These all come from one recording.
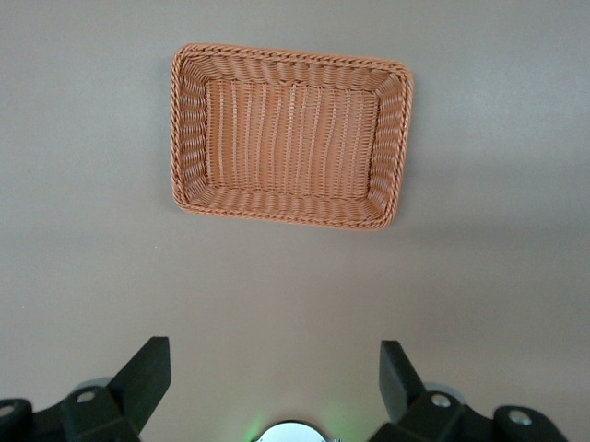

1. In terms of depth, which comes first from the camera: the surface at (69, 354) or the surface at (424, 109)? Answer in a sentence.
Out of the surface at (69, 354) and the surface at (424, 109), closest to the camera is the surface at (424, 109).
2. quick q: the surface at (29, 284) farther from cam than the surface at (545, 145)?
yep
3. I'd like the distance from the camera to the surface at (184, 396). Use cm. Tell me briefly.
The scene depth at the surface at (184, 396) is 71.1 cm.
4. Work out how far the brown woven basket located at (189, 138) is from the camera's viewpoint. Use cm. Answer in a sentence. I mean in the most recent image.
The brown woven basket located at (189, 138) is at a depth of 55.5 cm.
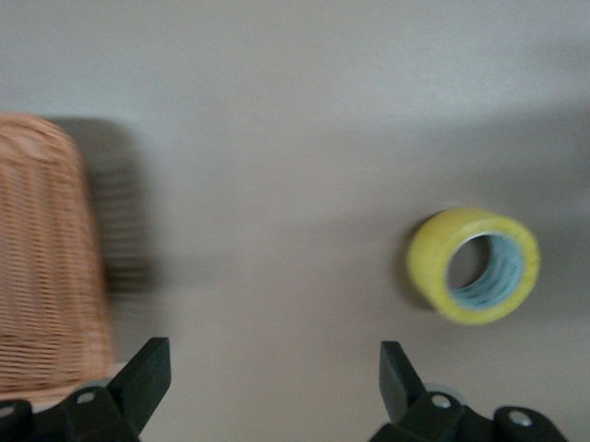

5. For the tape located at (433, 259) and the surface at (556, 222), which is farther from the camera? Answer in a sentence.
Seen from the camera, of the tape located at (433, 259) and the surface at (556, 222) the further one is the surface at (556, 222).
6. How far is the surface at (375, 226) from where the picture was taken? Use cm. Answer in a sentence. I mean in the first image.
The estimated depth of the surface at (375, 226) from the camera is 55.1 cm.
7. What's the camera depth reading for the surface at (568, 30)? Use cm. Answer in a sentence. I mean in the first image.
Measured from the camera, the surface at (568, 30) is 52.7 cm away.
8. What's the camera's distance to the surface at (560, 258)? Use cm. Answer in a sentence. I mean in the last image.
The surface at (560, 258) lies at roughly 39.0 cm from the camera.
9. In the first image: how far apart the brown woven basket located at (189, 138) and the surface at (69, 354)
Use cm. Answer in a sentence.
The distance of the brown woven basket located at (189, 138) from the surface at (69, 354) is about 50.0 cm.
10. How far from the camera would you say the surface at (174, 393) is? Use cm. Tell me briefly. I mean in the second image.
The scene depth at the surface at (174, 393) is 38.8 cm.
